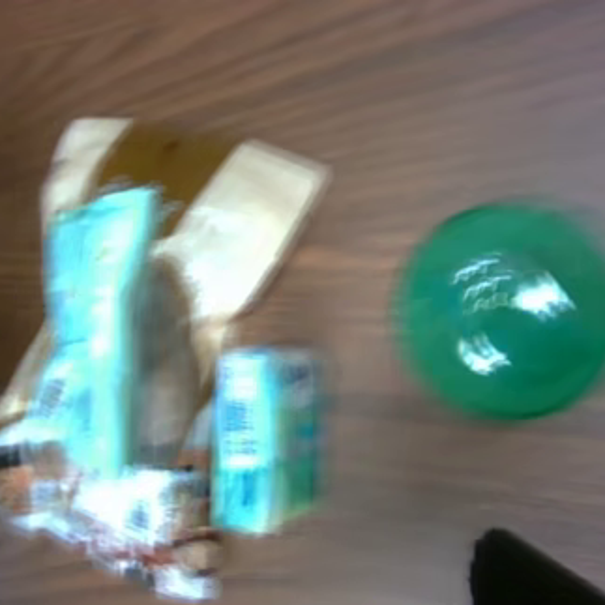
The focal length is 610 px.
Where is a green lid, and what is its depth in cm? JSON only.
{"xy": [504, 293], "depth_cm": 17.5}
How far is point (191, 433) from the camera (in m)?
0.280
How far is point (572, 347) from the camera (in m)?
0.169
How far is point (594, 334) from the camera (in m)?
0.168
